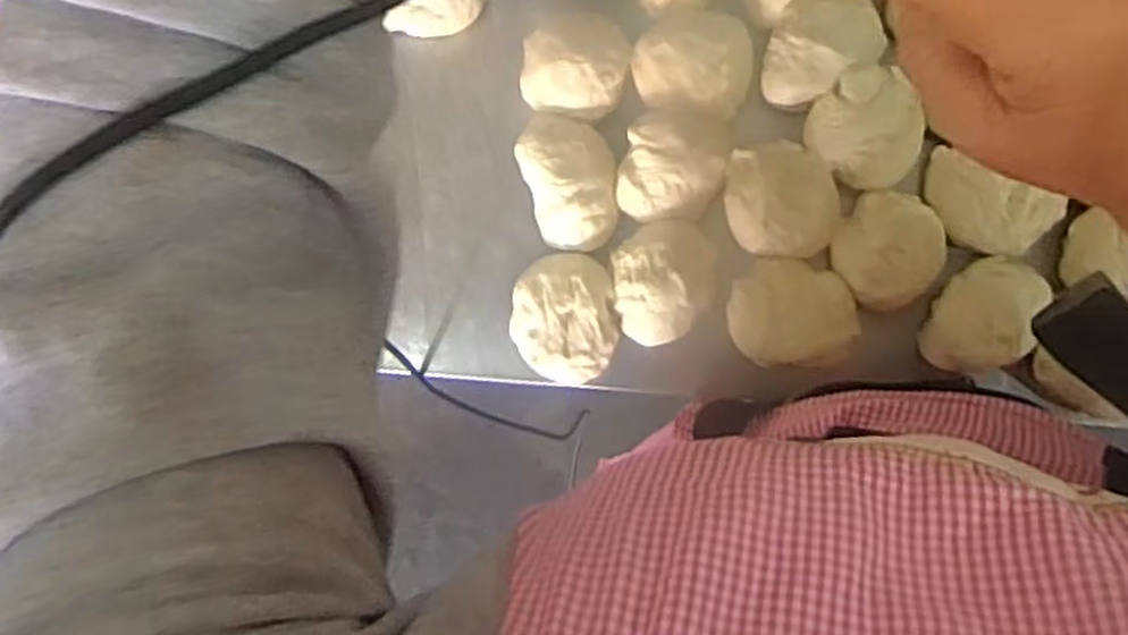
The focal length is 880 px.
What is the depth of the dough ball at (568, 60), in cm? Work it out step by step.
Opposite edges: (521, 68), (629, 68)
Real span ≈ 6.9 cm
Apparent span = 629 - 521 = 108 px
Depth = focal length × real span / apparent span = 880 × 6.9 / 108 = 56.2 cm
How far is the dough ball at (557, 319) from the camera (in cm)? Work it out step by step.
Opposite edges: (566, 253), (567, 386)
Real span ≈ 8.7 cm
Apparent span = √((567 - 566)² + (386 - 253)²) = 133 px
Depth = focal length × real span / apparent span = 880 × 8.7 / 133 = 57.6 cm
